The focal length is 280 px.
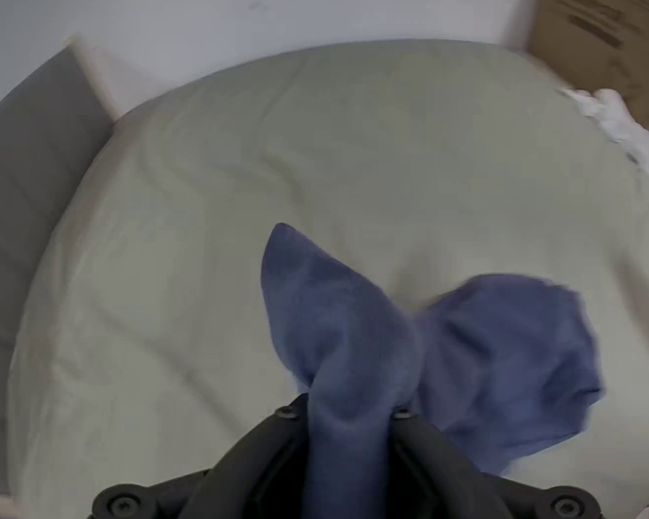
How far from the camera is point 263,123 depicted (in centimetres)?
48.7

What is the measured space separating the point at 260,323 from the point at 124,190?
463mm

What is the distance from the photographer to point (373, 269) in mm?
293

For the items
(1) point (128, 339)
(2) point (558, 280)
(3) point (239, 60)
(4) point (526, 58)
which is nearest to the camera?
(2) point (558, 280)

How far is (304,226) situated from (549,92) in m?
0.66

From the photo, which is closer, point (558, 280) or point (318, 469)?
point (318, 469)

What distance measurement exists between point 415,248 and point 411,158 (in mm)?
152

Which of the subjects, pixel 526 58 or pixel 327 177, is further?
pixel 526 58

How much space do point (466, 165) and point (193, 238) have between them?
0.39 meters

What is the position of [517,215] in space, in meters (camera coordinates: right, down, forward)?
(0.240, -0.058, 0.295)

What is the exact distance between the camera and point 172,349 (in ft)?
0.94

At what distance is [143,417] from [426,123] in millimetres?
575

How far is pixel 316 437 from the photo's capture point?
8.3 centimetres

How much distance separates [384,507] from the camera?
0.228 ft

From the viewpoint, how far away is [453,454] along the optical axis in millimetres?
61

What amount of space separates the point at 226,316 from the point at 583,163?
1.942 ft

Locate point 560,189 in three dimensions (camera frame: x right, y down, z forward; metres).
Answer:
(0.338, -0.108, 0.305)

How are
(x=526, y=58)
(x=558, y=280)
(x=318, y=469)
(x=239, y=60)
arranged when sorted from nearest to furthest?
1. (x=318, y=469)
2. (x=558, y=280)
3. (x=526, y=58)
4. (x=239, y=60)

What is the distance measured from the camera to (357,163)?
0.38 metres

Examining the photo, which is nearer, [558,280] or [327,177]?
[558,280]

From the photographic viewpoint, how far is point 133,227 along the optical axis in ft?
1.36

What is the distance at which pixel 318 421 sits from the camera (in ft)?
0.28

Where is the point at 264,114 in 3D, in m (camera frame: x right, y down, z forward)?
(-0.122, -0.286, 0.505)
